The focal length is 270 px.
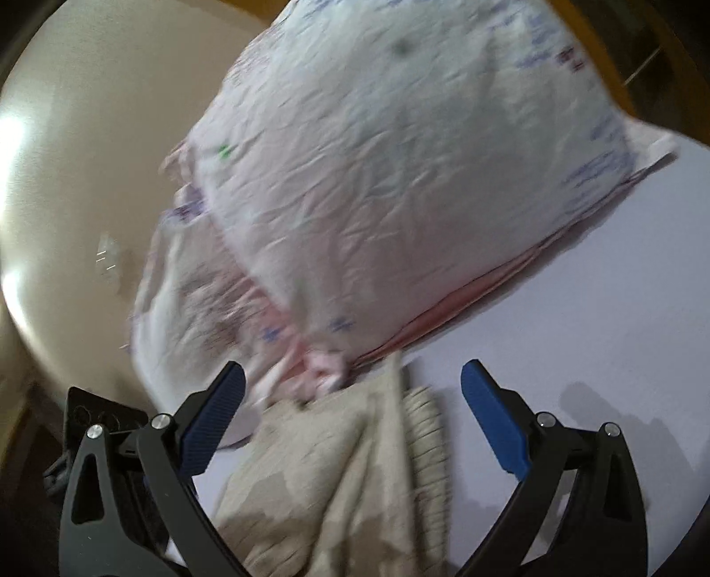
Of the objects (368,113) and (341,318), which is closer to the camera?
(368,113)

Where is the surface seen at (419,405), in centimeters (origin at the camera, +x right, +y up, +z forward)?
(5.8, -10.0, 22.3)

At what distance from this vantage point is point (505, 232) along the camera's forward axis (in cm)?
22.2

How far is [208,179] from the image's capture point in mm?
279

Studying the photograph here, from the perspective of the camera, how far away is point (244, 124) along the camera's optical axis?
22.3 cm

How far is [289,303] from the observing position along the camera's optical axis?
0.302m

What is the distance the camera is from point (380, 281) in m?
0.262

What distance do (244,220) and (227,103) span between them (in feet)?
0.468

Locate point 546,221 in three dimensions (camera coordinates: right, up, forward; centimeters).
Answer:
(18.6, 6.8, 21.0)

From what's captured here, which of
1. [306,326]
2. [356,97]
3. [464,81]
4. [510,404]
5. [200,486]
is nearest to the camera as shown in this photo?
[510,404]

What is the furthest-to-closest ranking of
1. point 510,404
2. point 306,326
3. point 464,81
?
point 306,326, point 464,81, point 510,404

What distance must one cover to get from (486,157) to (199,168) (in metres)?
0.326

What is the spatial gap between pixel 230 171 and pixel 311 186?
10.9cm

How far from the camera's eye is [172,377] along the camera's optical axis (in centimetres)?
41.1

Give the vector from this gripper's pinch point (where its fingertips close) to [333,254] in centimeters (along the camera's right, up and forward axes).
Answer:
(-2.0, 7.2, 12.2)

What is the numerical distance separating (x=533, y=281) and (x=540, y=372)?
95mm

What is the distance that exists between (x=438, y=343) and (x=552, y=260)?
15.0 cm

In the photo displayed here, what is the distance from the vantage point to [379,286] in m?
0.267

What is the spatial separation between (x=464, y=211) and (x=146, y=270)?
1.603ft

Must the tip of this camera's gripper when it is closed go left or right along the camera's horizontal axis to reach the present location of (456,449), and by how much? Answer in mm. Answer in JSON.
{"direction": "right", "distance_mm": 82}

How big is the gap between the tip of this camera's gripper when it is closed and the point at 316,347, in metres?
0.233

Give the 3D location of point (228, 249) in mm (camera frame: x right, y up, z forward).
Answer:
(-182, 63, 368)

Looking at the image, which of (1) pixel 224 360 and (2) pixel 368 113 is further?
(1) pixel 224 360

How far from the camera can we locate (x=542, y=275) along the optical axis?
21.9cm

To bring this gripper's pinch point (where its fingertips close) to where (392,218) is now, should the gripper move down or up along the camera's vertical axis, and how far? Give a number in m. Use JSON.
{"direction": "up", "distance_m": 0.098}

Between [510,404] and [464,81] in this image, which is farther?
[464,81]

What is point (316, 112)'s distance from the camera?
0.193m
